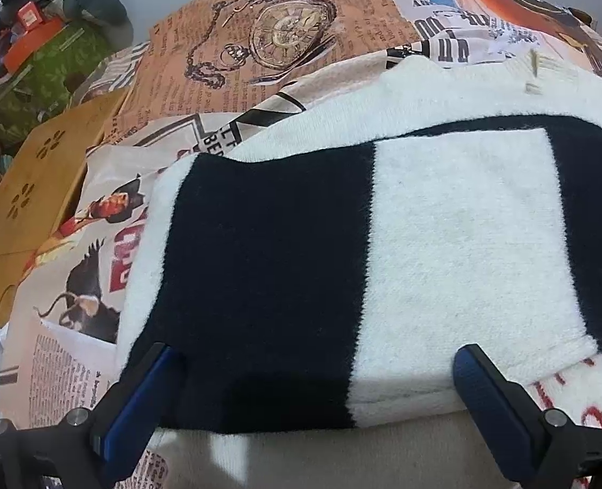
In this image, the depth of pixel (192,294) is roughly 13.4cm.
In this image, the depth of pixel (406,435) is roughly 9.6cm.
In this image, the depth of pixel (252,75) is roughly 37.5cm.
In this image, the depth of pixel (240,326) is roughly 12.4cm.
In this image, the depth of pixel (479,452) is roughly 8.3cm.
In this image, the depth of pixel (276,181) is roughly 16.1cm.
